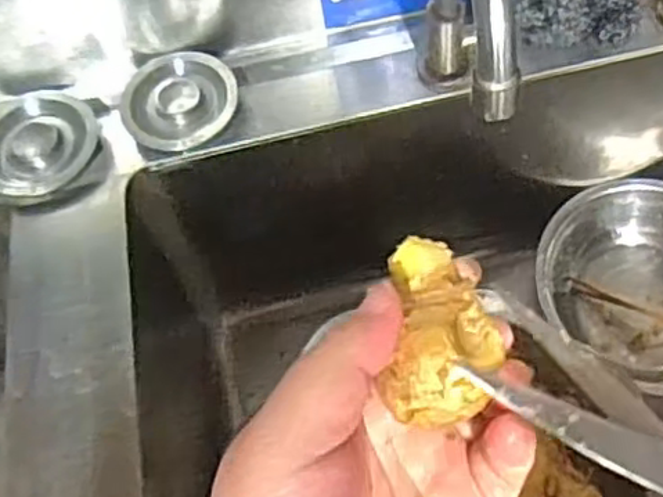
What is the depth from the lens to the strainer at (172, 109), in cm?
61.5
